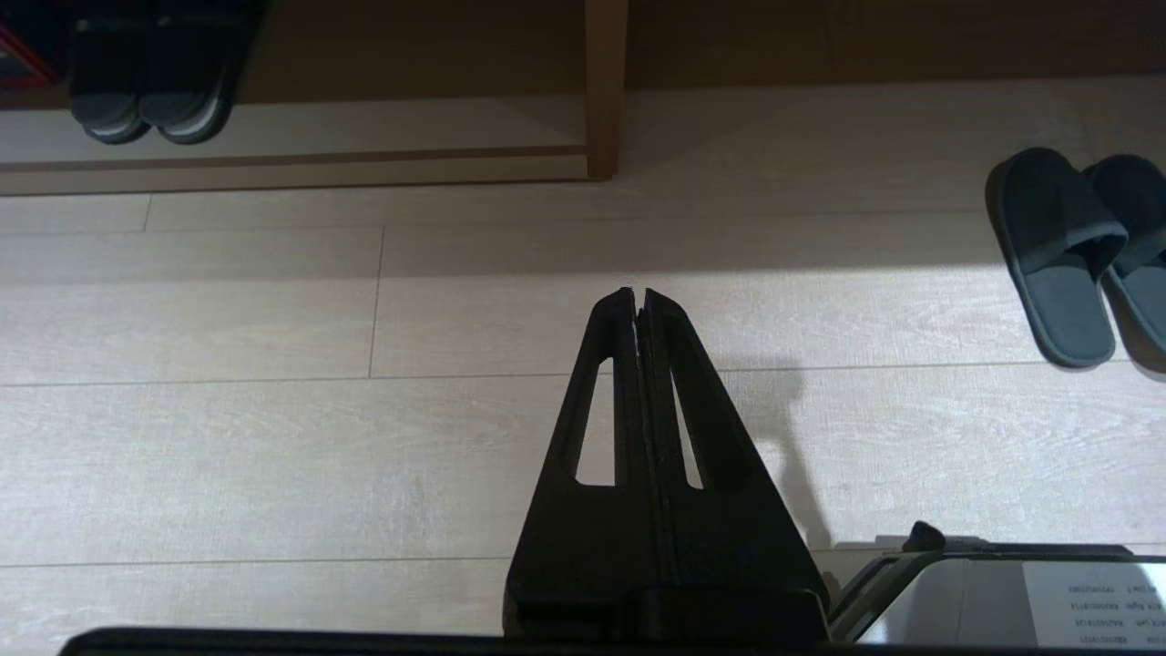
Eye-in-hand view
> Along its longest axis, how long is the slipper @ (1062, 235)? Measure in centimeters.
That's around 26.1 cm.
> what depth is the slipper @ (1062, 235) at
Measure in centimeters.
Somewhere near 65.5 cm.
